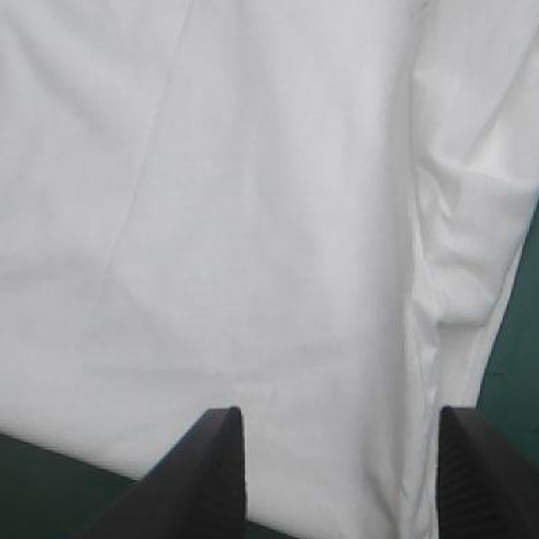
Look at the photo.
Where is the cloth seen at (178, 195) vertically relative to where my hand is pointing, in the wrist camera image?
0.001 m up

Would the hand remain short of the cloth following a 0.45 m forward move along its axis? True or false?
false

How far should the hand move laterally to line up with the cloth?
0.065 m to the left

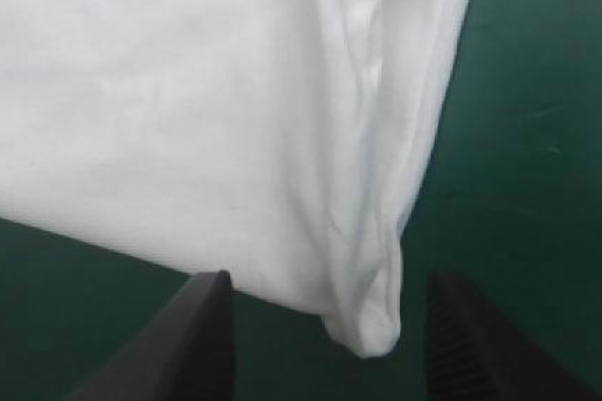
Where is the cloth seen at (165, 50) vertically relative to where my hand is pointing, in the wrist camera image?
0.032 m up

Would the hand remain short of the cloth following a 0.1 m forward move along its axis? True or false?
false

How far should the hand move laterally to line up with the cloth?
0.041 m to the left

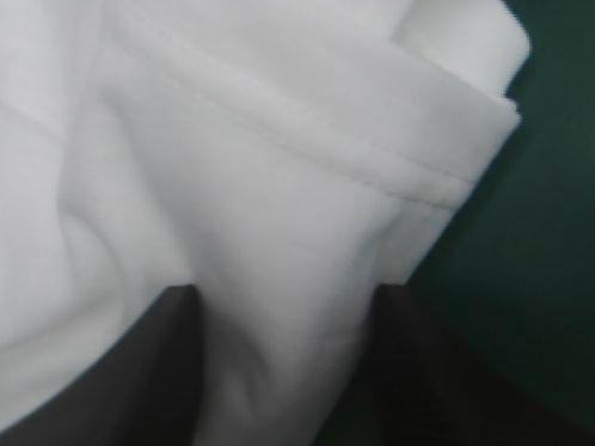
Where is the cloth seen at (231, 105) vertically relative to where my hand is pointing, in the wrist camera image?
0.045 m up

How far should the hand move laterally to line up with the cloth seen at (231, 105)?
0.010 m to the left

